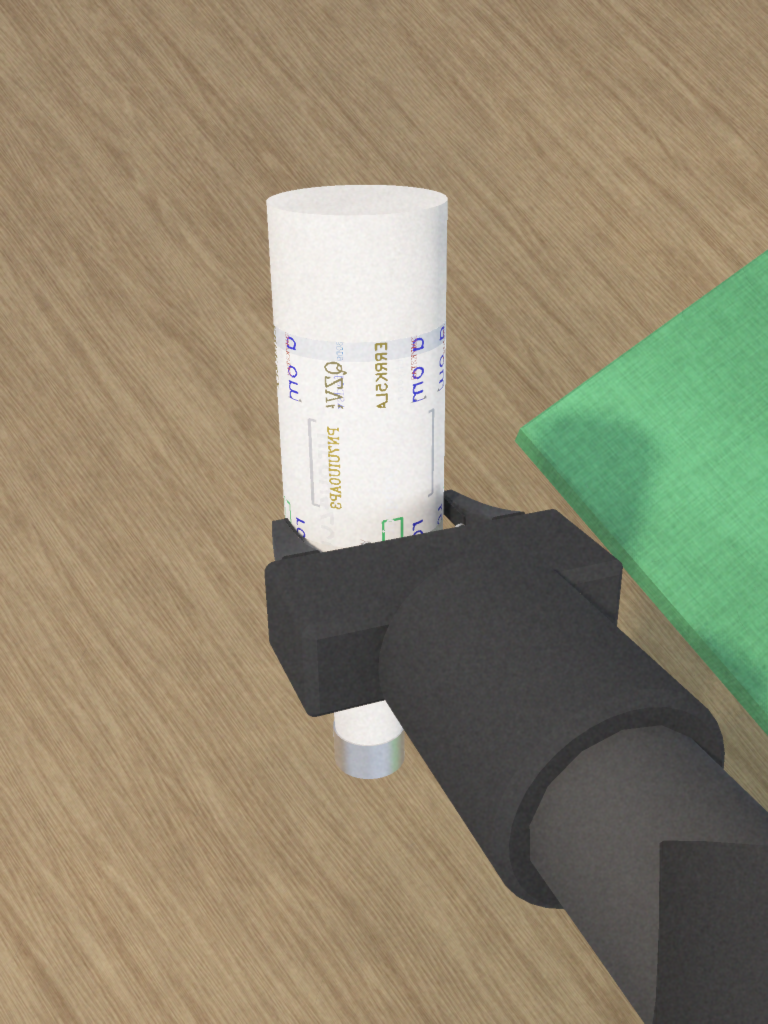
<question>which one closer to camera, the bottle seen at (361, 387) or the point at (518, 57)? Tell me briefly.</question>
<answer>Going with the bottle seen at (361, 387).</answer>
<question>From the camera, how far is the point at (158, 671) (centimeters)? Tell me briefly.</question>
<answer>It's roughly 162.7 cm from the lens.</answer>
<question>Measure how far the bottle seen at (361, 387) and the point at (518, 57) are from each other. I need it in centimeters. Tell me briefly.</question>
<answer>It comes to 190.6 cm.</answer>
<question>Depth reading at the point at (407, 668) (centimeters)? Tell me briefly.</question>
<answer>The point at (407, 668) sits about 28.6 cm away.</answer>
<question>Does the camera see the point at (719, 884) at a greater distance than the point at (408, 45)?</question>
<answer>No.</answer>
<question>Given 300 cm, is the point at (267, 405) nearer the camera than that?</question>
<answer>Yes.</answer>
<question>Please tell me the depth of the point at (300, 575) as seen from the camera. I need it in centimeters. Tell me briefly.</question>
<answer>Approximately 32.3 cm.</answer>
<question>Please give distance of the point at (719, 884) from the point at (300, 575). I need it in centimeters. Tell me briefly.</question>
<answer>They're about 16.8 cm apart.</answer>
